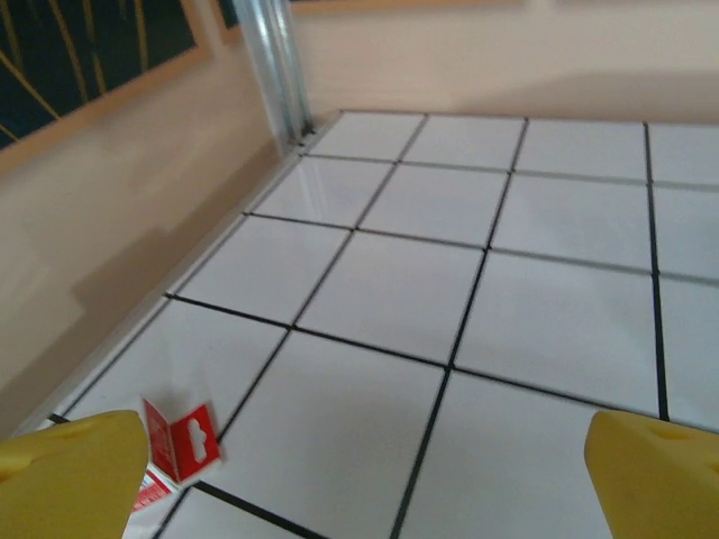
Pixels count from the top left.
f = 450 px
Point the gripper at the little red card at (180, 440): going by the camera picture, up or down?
Down from the camera's view.
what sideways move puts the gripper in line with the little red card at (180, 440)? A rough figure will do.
Roughly 0.09 meters to the left for the little red card at (180, 440).
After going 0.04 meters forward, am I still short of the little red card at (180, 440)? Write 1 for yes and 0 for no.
1
